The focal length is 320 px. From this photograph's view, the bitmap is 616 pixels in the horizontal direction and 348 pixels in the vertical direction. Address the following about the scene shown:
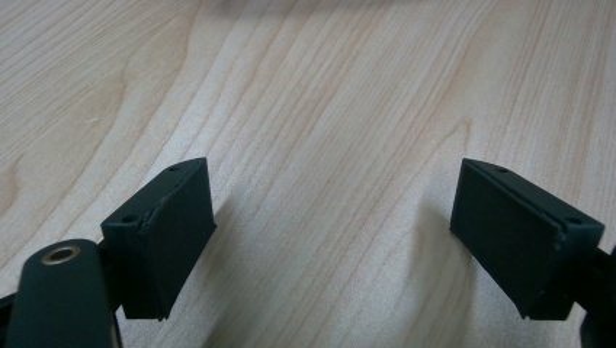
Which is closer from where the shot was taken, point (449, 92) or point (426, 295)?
point (426, 295)

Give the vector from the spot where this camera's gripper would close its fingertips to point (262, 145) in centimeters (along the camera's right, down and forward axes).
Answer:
(-2.7, -1.2, 0.4)

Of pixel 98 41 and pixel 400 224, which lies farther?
pixel 98 41

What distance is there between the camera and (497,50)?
0.454 ft

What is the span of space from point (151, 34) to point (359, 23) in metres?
0.095

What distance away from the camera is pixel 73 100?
0.410 feet

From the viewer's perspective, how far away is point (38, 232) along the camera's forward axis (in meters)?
0.101

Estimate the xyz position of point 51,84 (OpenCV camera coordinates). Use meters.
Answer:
(-0.105, -0.037, 0.128)

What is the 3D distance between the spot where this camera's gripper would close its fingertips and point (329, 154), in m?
0.010

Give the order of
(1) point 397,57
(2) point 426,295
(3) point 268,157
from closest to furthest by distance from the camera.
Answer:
(2) point 426,295 < (3) point 268,157 < (1) point 397,57

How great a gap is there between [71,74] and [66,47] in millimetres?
18

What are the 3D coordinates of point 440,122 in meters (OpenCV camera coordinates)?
(0.051, -0.020, 0.121)

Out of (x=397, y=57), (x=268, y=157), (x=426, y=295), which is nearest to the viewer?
(x=426, y=295)

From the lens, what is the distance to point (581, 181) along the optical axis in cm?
11.0

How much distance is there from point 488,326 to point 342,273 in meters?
0.044

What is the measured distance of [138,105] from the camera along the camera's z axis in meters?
0.124

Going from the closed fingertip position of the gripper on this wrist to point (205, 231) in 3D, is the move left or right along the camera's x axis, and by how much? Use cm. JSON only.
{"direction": "left", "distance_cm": 3.8}

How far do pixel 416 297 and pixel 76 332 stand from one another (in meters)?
0.082

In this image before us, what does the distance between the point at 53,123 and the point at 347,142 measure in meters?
0.113

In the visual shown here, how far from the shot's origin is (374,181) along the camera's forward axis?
0.110 m

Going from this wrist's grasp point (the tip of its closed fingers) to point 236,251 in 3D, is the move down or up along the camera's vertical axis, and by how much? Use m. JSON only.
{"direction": "down", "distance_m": 0.022}

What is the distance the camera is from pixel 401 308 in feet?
0.301

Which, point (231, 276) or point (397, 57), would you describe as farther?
point (397, 57)

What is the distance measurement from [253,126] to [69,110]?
0.241 ft

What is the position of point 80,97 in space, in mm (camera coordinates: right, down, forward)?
(-91, -31, 125)

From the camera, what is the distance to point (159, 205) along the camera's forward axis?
67 mm

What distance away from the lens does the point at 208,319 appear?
0.090 meters
